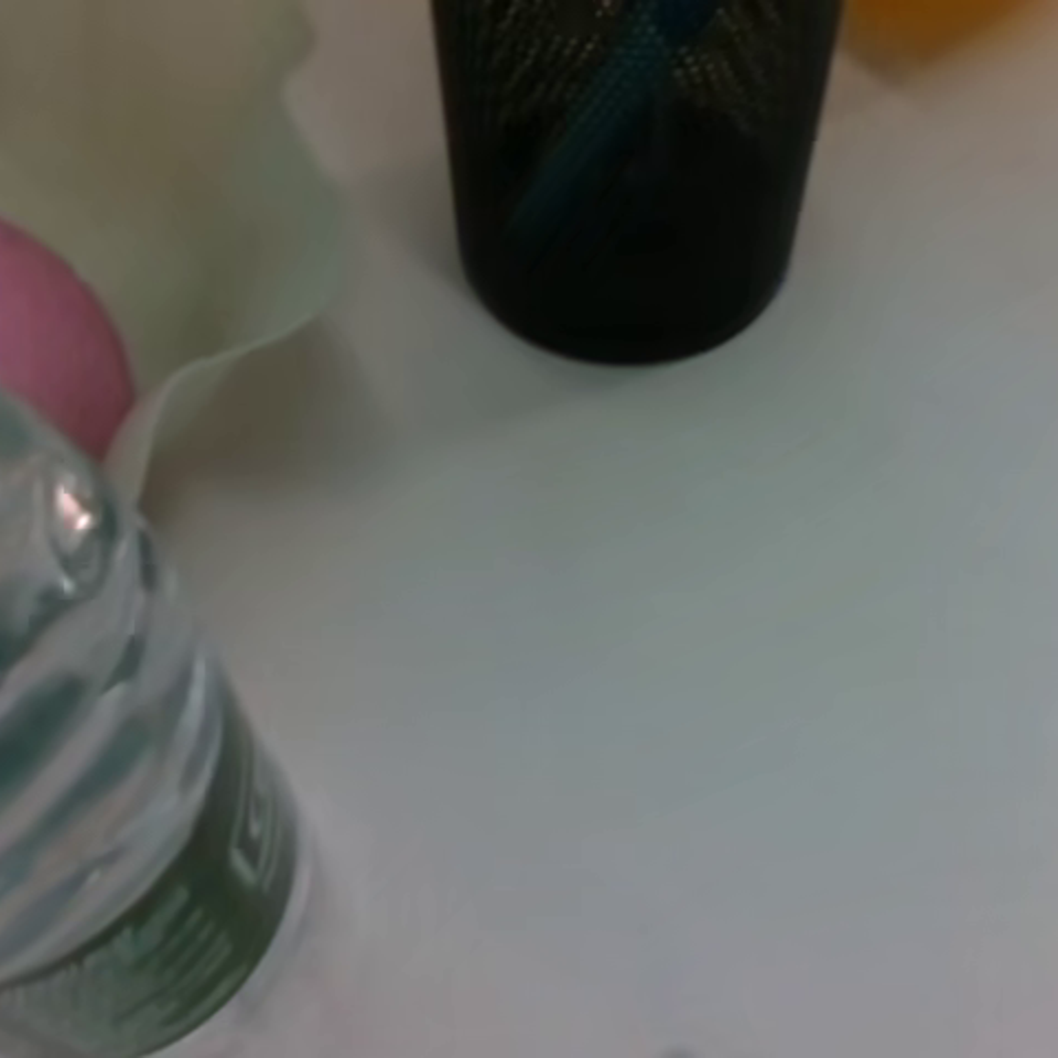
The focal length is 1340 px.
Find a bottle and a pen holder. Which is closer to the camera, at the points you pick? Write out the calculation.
Bottle: pixel (58, 814), depth: about 14.9 cm
Pen holder: pixel (629, 177), depth: about 26.3 cm
Depths: 14.9 < 26.3
Answer: bottle
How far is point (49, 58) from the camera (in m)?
0.316
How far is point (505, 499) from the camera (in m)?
0.286
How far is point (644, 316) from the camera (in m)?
0.291
